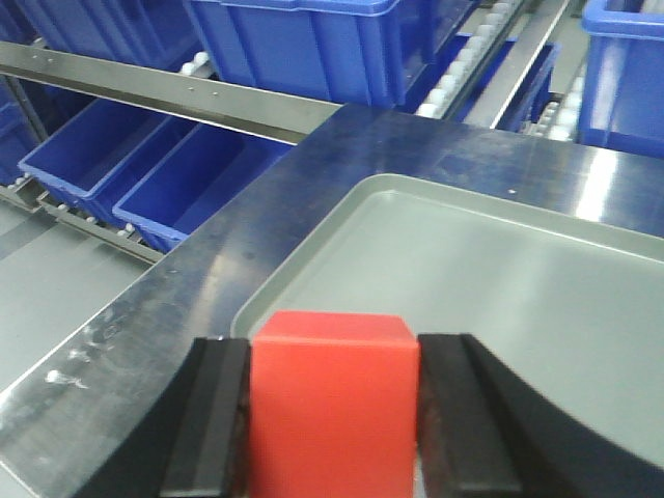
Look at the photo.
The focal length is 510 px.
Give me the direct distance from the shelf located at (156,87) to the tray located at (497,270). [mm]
697 mm
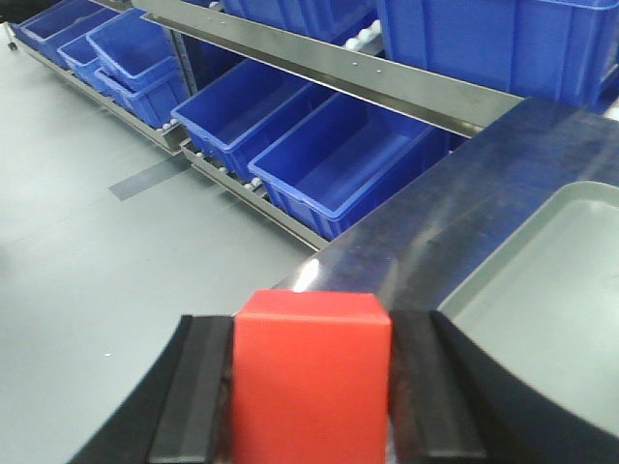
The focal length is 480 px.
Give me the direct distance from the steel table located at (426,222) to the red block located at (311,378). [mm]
355 mm
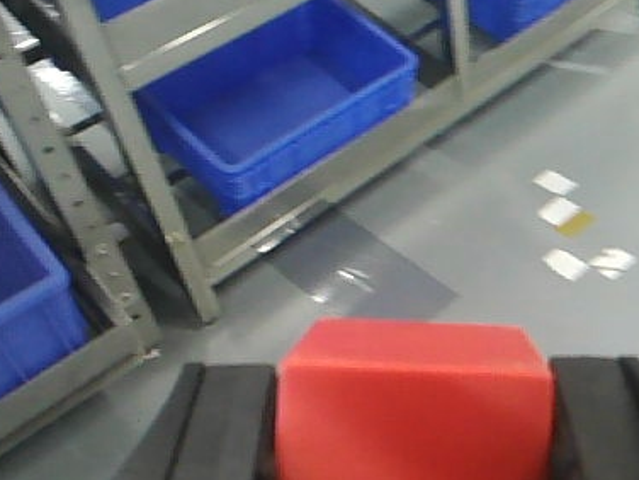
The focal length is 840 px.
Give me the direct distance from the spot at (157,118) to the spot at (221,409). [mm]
1410 mm
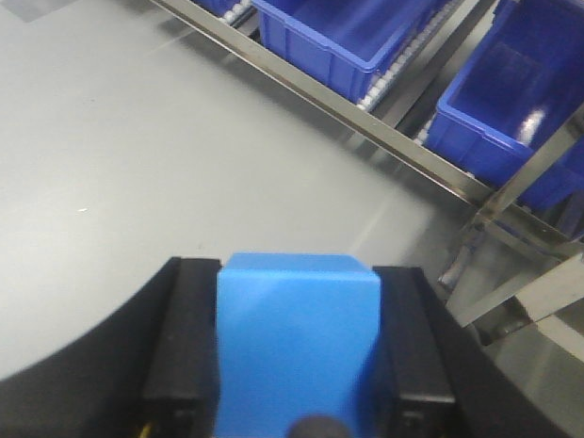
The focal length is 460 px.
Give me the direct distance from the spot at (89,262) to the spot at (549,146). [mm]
992 mm
